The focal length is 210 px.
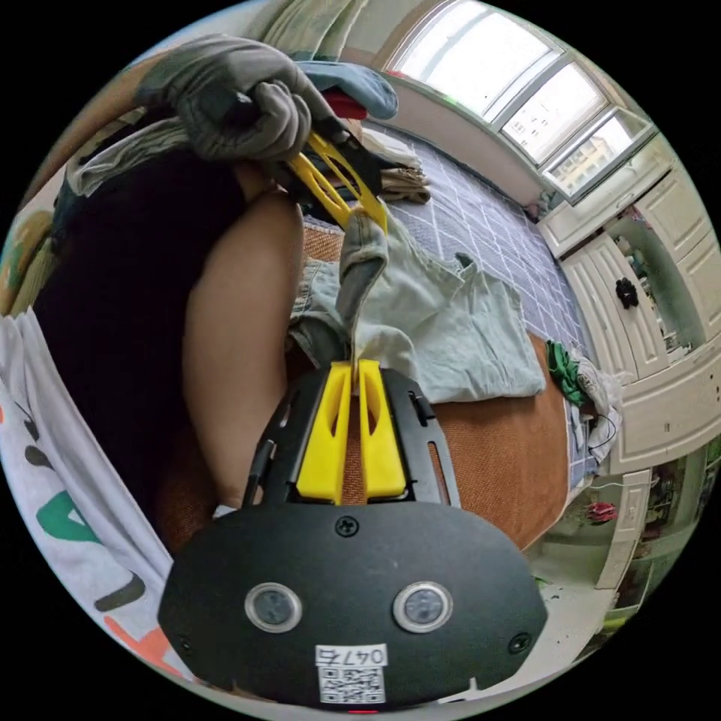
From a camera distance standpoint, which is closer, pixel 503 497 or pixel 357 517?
pixel 357 517

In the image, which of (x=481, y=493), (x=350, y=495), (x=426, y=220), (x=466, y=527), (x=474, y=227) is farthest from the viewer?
(x=474, y=227)

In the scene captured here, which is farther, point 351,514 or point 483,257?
point 483,257

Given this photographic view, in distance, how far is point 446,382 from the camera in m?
0.358

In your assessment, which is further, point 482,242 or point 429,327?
point 482,242

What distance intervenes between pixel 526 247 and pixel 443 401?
1512 mm

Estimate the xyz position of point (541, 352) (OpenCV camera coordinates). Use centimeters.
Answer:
(69.9, -5.2, 64.8)

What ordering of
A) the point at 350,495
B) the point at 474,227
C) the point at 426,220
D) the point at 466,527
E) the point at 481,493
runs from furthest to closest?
the point at 474,227 > the point at 426,220 > the point at 481,493 > the point at 350,495 > the point at 466,527

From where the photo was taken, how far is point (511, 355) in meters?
0.469

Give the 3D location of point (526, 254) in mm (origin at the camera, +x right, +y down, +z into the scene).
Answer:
(1056, -720, 1000)

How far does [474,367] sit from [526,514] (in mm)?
448

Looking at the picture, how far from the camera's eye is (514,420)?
45.6 cm

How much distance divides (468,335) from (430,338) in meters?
0.117

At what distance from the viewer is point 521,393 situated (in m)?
0.450

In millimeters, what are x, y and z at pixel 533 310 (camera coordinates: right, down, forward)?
(779, -252, 752)

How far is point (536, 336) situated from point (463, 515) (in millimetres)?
945

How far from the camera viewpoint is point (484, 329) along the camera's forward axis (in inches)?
17.81

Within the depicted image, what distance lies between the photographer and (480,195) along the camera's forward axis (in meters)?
1.037

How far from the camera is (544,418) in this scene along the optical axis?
0.522m

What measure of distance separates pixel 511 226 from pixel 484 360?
1438 mm

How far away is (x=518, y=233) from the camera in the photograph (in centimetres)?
110.1

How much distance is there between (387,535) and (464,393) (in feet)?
1.211

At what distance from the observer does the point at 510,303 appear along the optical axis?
55.9 centimetres
